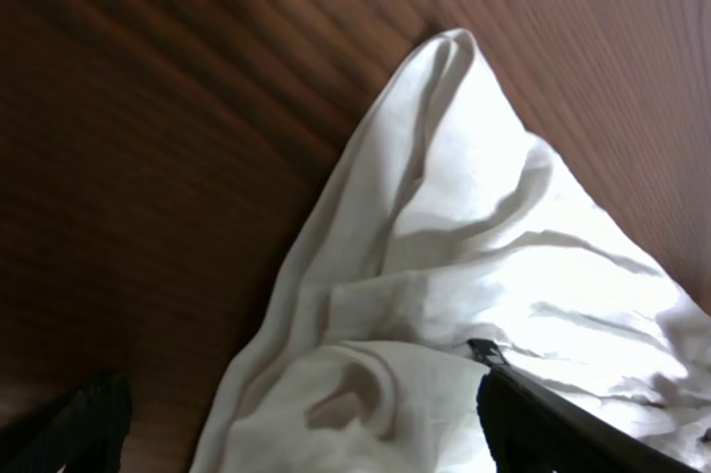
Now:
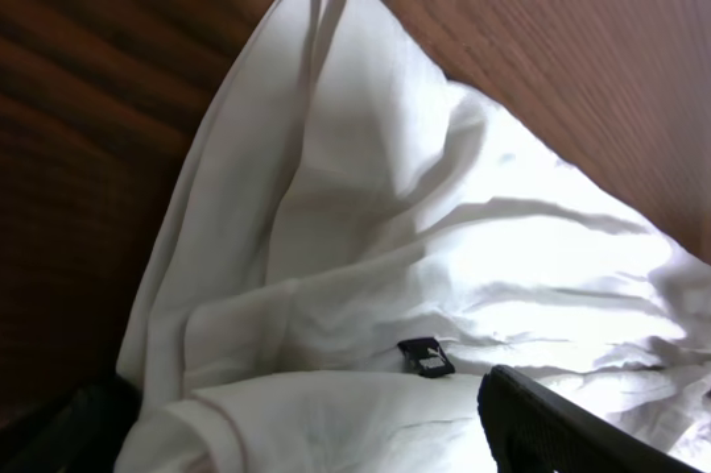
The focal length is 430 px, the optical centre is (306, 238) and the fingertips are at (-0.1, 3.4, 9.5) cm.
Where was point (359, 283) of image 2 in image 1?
[452, 282]
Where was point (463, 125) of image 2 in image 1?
[533, 167]
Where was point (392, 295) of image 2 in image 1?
[471, 297]
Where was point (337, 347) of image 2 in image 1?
[431, 333]
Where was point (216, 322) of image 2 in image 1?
[355, 295]
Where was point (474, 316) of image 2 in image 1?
[520, 329]
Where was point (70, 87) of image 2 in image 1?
[270, 108]
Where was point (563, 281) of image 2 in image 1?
[591, 310]
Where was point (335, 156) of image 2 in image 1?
[444, 180]
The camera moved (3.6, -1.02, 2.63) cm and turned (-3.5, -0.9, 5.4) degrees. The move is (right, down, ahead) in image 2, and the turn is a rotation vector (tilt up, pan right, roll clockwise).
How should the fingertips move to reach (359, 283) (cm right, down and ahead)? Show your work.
Match in image 1: (452, 282)
Lens distortion: small
With the camera's turn undone = (452, 282) rotated by (3.5, 0.9, -5.4) degrees = (461, 242)
Shift in x = 461 - 359 = 102 px
Pixels from centre = 461 - 306 = 155 px
Depth = (focal length * move right - pixels from centre * move ahead) / shift = (430 * 3.6 - 155 * 2.63) / 102 = (1548 - 407.65) / 102 = 1140.35 / 102 = 11.2 cm
Right of the camera = (x - centre x) * depth / focal length = (359 - 306) * 11.2 / 430 = 1.4 cm
Down from the camera = (y - centre y) * depth / focal length = (283 - 238) * 11.2 / 430 = 1.2 cm
Offset = (right, down, depth) - fingertips = (1.4, 1.2, 11.2) - (-0.1, 3.4, 9.5) = (1.5, -2.2, 1.7) cm
Would closing now pinch that exact spot? no
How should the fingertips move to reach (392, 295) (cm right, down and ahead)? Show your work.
Match in image 1: (471, 297)
Lens distortion: small
With the camera's turn undone = (471, 297) rotated by (3.5, 0.9, -5.4) degrees = (481, 255)
Shift in x = 481 - 392 = 89 px
Pixels from centre = 481 - 306 = 175 px
Depth = (focal length * move right - pixels from centre * move ahead) / shift = (430 * 3.6 - 175 * 2.63) / 89 = (1548 - 460.25) / 89 = 1087.75 / 89 = 12.2 cm
Right of the camera = (x - centre x) * depth / focal length = (392 - 306) * 12.2 / 430 = 2.4 cm
Down from the camera = (y - centre y) * depth / focal length = (295 - 238) * 12.2 / 430 = 1.6 cm
Offset = (right, down, depth) - fingertips = (2.4, 1.6, 12.2) - (-0.1, 3.4, 9.5) = (2.5, -1.8, 2.7) cm
Would closing now pinch that exact spot? no
